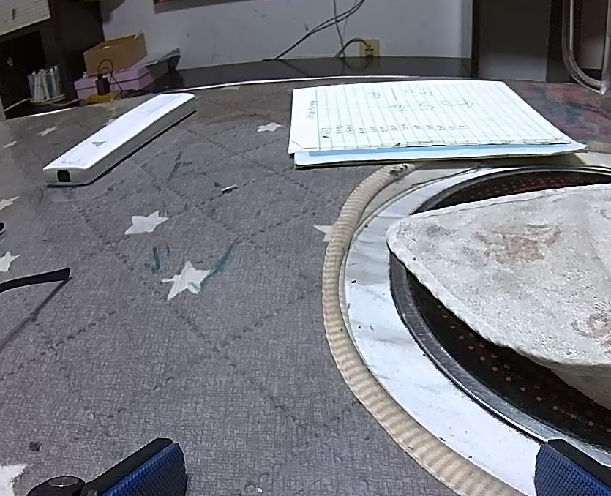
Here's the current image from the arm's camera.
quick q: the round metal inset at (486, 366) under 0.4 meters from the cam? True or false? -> True
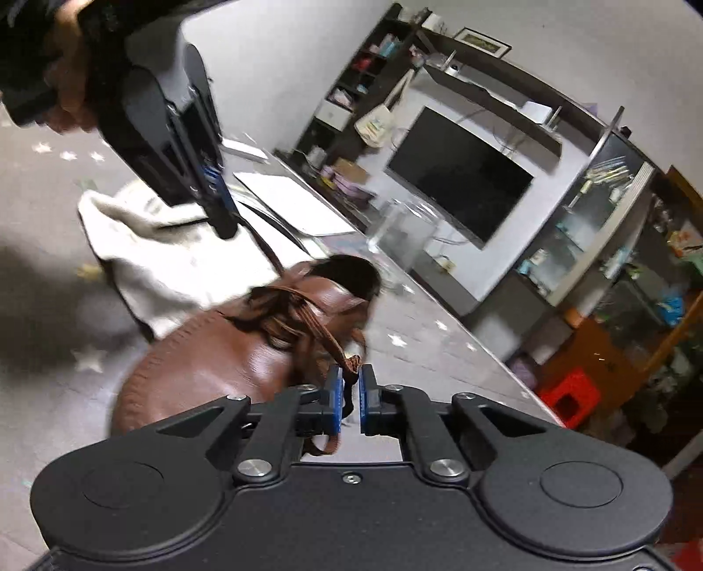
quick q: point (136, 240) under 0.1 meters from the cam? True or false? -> False
